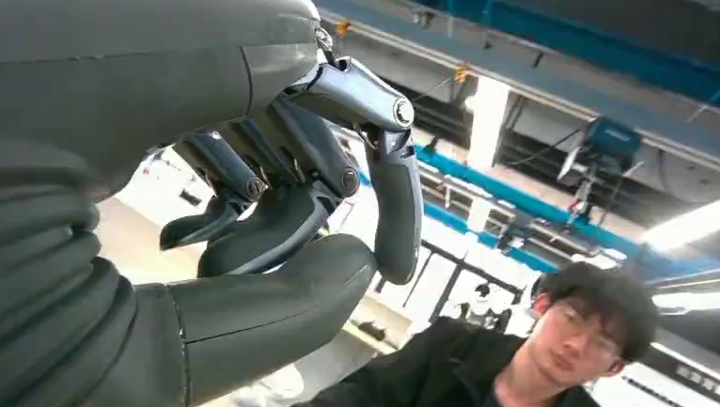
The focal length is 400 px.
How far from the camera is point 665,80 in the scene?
1781 millimetres

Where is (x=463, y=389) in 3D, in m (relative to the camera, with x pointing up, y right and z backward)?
(-0.356, 0.199, -0.761)

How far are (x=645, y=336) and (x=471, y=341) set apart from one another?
0.306m

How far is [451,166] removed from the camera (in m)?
4.241

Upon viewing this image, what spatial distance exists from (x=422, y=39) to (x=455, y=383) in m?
2.242

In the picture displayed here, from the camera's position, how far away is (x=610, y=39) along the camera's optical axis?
188.0 centimetres

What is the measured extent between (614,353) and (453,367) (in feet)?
0.926

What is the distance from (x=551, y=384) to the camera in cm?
69.7

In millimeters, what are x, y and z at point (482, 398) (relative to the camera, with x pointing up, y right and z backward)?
(-371, 234, -754)

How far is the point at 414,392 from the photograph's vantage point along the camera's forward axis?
77.0 centimetres

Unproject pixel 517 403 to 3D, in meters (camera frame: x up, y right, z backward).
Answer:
(-0.373, 0.293, -0.733)

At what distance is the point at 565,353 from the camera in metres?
0.669

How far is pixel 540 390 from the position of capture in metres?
0.709

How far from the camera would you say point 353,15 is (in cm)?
267.0

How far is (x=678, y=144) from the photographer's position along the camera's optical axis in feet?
6.560
